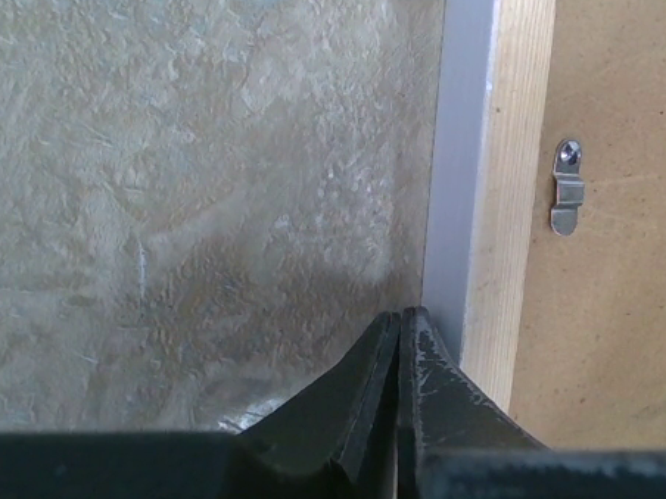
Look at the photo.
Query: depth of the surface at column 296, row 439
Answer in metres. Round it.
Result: Approximately 0.08 metres.
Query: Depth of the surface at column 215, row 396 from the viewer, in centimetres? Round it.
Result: About 14 centimetres.
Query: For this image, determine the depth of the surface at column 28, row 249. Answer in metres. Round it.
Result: Maybe 0.12 metres.
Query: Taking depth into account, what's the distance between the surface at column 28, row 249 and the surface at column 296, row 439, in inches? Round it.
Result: Approximately 3 inches.
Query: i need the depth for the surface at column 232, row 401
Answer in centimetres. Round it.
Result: Its depth is about 14 centimetres.
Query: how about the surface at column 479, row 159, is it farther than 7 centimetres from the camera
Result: Yes.
